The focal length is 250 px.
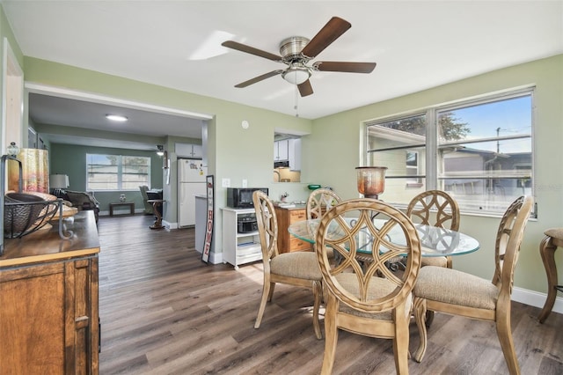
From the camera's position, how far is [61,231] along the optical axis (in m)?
1.16

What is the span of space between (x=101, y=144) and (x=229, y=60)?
301 inches

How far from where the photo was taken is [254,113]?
158 inches

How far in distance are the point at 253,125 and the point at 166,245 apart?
2752 mm

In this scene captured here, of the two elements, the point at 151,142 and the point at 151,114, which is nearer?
the point at 151,114

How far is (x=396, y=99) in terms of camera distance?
3502 mm

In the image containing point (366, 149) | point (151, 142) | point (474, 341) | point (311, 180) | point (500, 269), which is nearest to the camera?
point (500, 269)

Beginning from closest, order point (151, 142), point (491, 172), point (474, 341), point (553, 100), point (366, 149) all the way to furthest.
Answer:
point (474, 341) → point (553, 100) → point (491, 172) → point (366, 149) → point (151, 142)

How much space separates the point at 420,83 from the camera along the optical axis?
2.99 metres

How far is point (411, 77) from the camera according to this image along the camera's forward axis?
9.25 ft

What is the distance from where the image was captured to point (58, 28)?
200 cm

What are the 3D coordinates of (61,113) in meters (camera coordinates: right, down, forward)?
(-4.18, -1.41, 4.72)

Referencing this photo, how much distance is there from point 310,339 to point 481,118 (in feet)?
9.91

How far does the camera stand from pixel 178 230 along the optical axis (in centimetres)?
609

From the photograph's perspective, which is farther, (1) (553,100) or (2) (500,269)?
(1) (553,100)

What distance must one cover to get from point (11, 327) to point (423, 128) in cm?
401

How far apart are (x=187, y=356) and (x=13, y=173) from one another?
1638 millimetres

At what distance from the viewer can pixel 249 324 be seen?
6.76 feet

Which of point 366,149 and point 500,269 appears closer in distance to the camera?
point 500,269

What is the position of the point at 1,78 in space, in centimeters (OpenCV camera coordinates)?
(-191, -74, 169)

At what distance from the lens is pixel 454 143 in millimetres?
3035

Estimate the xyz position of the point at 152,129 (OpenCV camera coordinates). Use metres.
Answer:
(-3.20, -1.43, 6.16)

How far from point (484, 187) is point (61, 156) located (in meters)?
10.6
